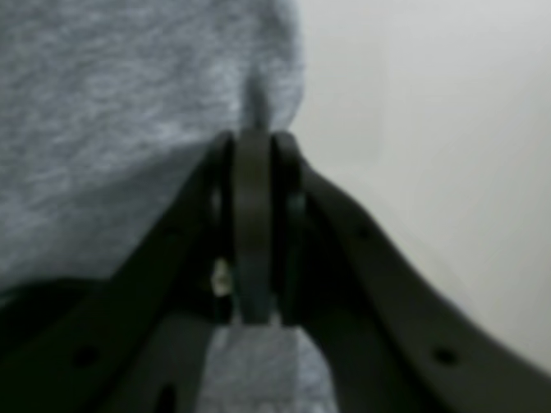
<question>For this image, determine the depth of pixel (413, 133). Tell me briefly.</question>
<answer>It's about 12.0cm away.</answer>
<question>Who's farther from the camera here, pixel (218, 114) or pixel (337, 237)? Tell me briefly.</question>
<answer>Pixel (218, 114), it's more distant.</answer>
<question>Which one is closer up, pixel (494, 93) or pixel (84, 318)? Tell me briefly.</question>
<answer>That's pixel (84, 318).</answer>
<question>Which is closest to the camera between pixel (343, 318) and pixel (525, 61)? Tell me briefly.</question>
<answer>Pixel (343, 318) is closest.</answer>
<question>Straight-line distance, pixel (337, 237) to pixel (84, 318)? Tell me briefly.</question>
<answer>4.3cm or so.</answer>
